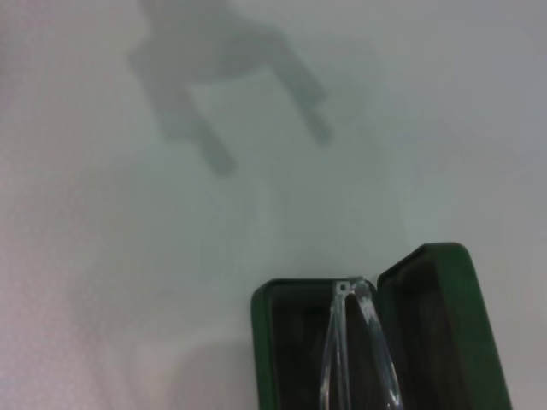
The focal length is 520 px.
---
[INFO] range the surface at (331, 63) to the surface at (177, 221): 6 inches.
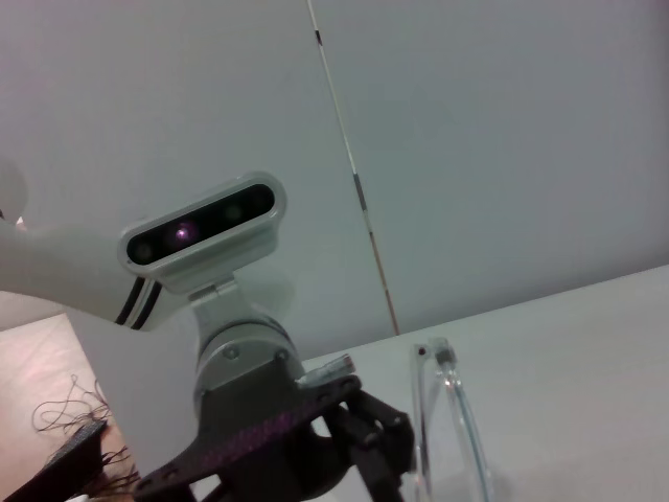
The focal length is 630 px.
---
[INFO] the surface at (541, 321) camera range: 28 inches.
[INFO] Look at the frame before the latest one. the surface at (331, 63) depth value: 13 inches.
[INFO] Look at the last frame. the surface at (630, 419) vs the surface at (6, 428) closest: The surface at (630, 419).
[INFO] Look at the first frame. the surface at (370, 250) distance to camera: 11 inches.
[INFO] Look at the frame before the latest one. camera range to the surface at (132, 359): 8 inches.
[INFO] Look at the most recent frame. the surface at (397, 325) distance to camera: 30 inches.
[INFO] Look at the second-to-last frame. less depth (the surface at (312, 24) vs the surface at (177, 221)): The surface at (177, 221).
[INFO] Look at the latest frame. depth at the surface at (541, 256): 30 inches.
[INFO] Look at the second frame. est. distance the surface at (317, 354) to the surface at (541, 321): 10 inches.
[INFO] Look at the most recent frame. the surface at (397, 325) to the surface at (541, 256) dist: 7 inches.
